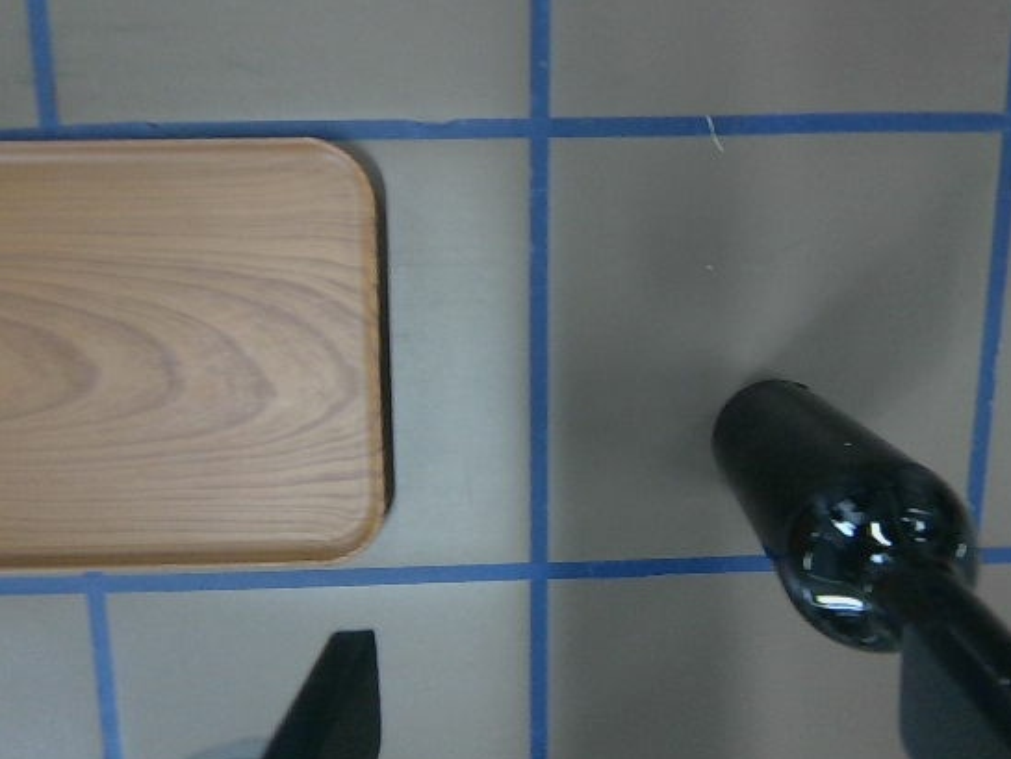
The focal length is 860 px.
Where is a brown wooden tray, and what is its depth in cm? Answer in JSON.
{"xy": [177, 407], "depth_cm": 45.2}
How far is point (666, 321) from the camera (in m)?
0.455
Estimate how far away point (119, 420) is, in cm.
45.2
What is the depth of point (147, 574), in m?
0.470
